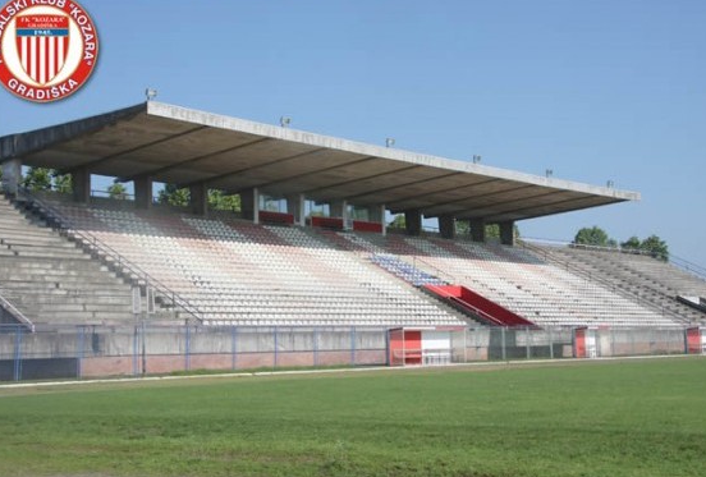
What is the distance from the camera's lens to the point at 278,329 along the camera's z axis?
110 ft

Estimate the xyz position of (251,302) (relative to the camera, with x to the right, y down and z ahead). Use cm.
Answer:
(-421, 265, 3751)

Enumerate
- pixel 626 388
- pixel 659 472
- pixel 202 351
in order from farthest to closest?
pixel 202 351 → pixel 626 388 → pixel 659 472

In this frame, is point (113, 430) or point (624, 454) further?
point (113, 430)

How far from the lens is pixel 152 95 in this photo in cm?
3456

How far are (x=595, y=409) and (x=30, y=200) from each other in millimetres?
32626

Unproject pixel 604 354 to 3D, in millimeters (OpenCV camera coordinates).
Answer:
(11611, 5377, 41754)

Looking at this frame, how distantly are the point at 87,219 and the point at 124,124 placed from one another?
267 inches

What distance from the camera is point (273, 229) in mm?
50257

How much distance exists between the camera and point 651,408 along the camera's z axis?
46.1ft

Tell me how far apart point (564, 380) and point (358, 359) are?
1271cm

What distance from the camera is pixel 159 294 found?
34786mm

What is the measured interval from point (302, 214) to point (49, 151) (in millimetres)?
17168

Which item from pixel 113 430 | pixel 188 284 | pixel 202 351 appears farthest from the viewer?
pixel 188 284

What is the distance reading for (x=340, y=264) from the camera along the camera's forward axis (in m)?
47.6

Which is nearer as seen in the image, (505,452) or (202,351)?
(505,452)

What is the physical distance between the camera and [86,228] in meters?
39.5

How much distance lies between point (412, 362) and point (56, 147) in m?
17.8

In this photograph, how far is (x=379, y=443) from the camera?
10.9 meters

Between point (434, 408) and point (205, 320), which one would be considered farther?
point (205, 320)

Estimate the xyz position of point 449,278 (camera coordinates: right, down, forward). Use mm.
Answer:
(5461, 2242, 51178)

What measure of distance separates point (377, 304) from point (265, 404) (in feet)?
85.1

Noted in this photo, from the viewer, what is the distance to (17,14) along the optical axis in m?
14.9
